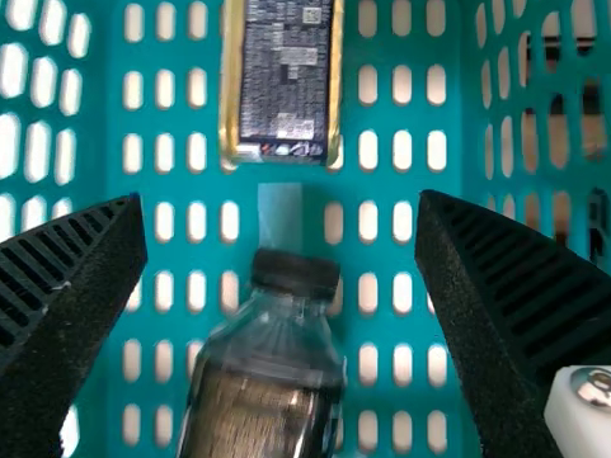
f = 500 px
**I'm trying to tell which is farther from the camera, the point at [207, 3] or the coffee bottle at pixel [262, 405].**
The point at [207, 3]

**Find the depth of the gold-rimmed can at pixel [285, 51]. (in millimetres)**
Around 216 mm

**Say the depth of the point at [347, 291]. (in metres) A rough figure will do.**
Around 0.26 m

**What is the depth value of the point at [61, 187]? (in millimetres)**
Around 244 mm

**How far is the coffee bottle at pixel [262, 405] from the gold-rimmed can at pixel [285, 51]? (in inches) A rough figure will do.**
Around 6 in

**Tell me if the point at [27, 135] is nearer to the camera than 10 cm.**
No

